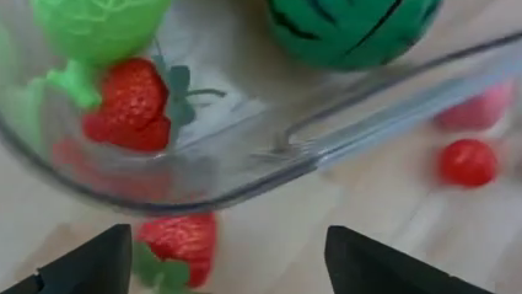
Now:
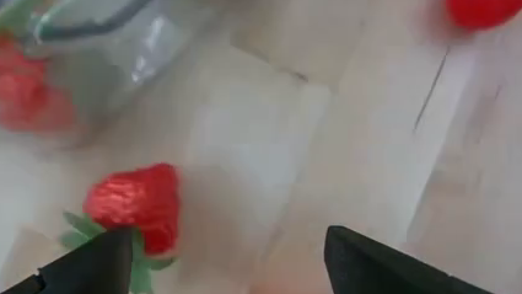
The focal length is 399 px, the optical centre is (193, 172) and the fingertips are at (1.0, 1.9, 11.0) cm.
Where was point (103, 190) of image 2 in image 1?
[171, 223]
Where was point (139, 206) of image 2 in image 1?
[199, 246]
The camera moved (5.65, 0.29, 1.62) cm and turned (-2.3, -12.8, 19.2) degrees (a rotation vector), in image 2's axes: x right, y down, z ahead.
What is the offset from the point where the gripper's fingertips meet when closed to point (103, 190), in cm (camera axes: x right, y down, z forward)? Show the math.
Same point in image 1: (171, 223)
Lens distortion: small
Without the rotation = (171, 223) rotated by (2.3, 12.8, -19.2) degrees = (275, 197)
Disparity in x = 275 - 103 = 172 px
Pixels from centre = 275 - 193 = 82 px
Depth = (focal length * move right - pixels from centre * move ahead) / disparity = (399 * 5.65 - 82 * 1.62) / 172 = (2254.35 - 132.84) / 172 = 2121.51 / 172 = 12.3 cm
Right of the camera = (x - centre x) * depth / focal length = (103 - 193) * 12.3 / 399 = -2.8 cm
Down from the camera = (y - centre y) * depth / focal length = (190 - 172) * 12.3 / 399 = 0.6 cm
Offset = (right, down, depth) - fingertips = (-2.8, 0.6, 12.3) - (1.0, 1.9, 11.0) = (-3.8, -1.3, 1.3) cm
Between the fingers? no
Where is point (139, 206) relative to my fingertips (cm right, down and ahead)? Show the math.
Same point in image 1: (199, 246)
Lens distortion: small
Without the rotation = (199, 246) rotated by (2.3, 12.8, -19.2) degrees = (310, 211)
Disparity in x = 310 - 139 = 171 px
Pixels from centre = 310 - 193 = 117 px
Depth = (focal length * move right - pixels from centre * move ahead) / disparity = (399 * 5.65 - 117 * 1.62) / 171 = (2254.35 - 189.54) / 171 = 2064.81 / 171 = 12.1 cm
Right of the camera = (x - centre x) * depth / focal length = (139 - 193) * 12.1 / 399 = -1.6 cm
Down from the camera = (y - centre y) * depth / focal length = (206 - 172) * 12.1 / 399 = 1.0 cm
Offset = (right, down, depth) - fingertips = (-1.6, 1.0, 12.1) - (1.0, 1.9, 11.0) = (-2.6, -0.9, 1.1) cm
Between the fingers? maybe
